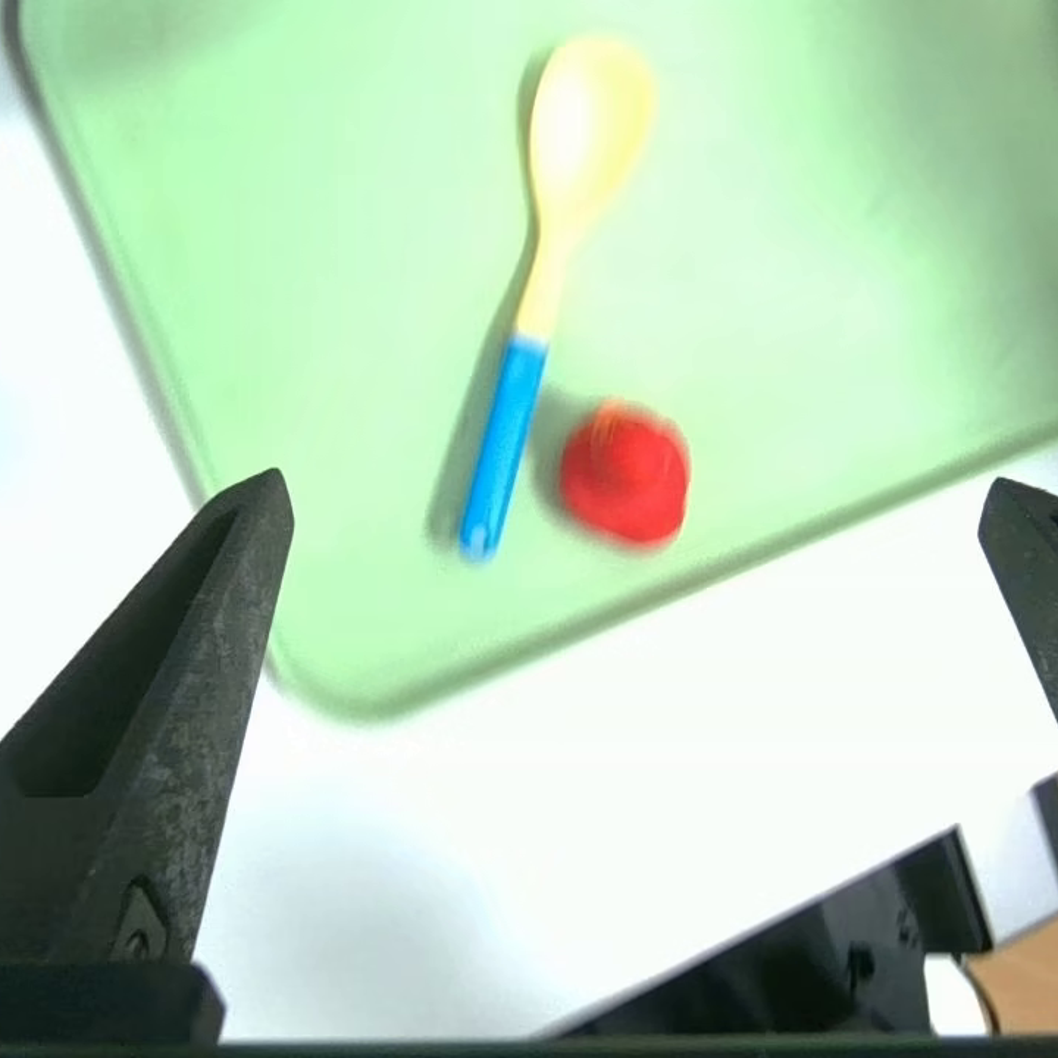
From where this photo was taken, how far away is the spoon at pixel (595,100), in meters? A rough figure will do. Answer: about 0.34 m
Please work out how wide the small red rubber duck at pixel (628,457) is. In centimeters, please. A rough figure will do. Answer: about 4 cm
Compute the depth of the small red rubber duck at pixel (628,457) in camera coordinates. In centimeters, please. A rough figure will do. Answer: about 32 cm
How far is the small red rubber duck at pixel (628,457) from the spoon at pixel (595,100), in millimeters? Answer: about 132 mm
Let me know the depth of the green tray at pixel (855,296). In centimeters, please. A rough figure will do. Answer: about 38 cm
